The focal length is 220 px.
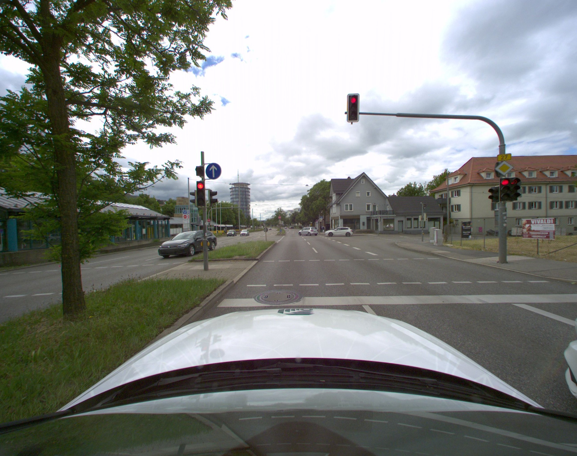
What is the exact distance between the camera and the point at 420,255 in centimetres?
1122

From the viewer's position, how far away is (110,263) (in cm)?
1113

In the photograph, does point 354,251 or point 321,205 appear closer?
point 354,251

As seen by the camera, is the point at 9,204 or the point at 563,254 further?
the point at 9,204

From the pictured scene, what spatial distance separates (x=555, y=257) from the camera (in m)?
8.46

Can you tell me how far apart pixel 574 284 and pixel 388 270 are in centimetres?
434

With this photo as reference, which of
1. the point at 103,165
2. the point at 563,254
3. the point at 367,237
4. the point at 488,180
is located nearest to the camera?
the point at 103,165

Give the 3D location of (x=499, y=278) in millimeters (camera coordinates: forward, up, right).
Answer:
(6210, -1471, 5942)

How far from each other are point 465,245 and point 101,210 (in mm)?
17401

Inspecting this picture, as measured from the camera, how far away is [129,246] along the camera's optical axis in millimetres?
20537

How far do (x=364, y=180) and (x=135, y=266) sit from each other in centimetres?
4164

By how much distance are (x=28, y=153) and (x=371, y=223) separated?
45.6 meters

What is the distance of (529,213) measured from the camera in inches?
1555

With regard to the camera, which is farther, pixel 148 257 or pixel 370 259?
pixel 148 257

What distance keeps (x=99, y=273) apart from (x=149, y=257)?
17.3 ft

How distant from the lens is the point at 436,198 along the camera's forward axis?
1912 inches

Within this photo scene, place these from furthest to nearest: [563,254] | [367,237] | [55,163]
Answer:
[367,237] > [563,254] > [55,163]

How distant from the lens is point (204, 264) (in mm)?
9072

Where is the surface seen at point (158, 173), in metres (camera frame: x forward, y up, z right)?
(4.03, 0.97, -2.49)

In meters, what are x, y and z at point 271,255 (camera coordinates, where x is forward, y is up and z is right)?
(11.60, -1.55, -1.16)

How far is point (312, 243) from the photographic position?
19.9 meters

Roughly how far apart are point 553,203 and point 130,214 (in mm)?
61912

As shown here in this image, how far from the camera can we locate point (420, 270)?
733 cm
